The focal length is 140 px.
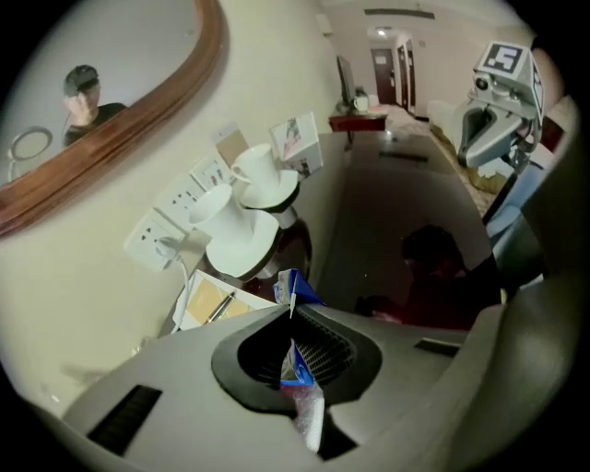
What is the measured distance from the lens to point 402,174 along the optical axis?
0.811 ft

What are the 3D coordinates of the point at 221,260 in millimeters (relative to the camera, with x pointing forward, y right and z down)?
(233, -127, 50)

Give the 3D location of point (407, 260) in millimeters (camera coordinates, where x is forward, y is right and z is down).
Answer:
(155, 155, 38)

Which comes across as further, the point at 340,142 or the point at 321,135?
the point at 321,135

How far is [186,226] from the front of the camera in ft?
0.805

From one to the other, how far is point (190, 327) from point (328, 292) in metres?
0.234

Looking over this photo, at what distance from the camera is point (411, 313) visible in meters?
0.118

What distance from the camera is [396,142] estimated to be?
33.4 centimetres

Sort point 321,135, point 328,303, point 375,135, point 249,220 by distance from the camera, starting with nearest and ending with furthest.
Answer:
point 328,303
point 249,220
point 375,135
point 321,135

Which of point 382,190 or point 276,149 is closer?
point 382,190

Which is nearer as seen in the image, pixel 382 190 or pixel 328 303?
pixel 328 303

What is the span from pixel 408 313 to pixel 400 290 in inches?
1.16

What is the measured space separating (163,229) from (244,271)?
0.583 ft

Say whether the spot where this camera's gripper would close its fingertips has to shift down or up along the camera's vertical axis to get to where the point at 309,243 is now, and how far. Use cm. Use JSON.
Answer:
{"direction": "up", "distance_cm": 3.6}

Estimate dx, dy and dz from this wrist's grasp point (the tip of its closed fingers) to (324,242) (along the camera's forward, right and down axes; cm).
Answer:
(9.9, 4.2, -3.7)

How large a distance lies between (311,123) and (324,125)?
0.641 metres

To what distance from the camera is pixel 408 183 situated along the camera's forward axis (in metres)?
0.227

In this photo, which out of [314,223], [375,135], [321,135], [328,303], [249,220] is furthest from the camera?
[321,135]

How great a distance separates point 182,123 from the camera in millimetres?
192

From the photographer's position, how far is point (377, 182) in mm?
254

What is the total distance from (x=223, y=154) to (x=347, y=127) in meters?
1.113

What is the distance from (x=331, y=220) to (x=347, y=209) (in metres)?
0.037

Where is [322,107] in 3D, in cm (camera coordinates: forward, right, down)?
(83.0, 22.7, -94.7)

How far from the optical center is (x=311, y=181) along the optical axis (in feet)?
1.034

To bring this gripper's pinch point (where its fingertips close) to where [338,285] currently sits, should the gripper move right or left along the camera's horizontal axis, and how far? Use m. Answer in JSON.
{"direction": "right", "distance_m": 0.052}

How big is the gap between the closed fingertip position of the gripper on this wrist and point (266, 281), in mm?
101

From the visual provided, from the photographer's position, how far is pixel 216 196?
0.206 metres
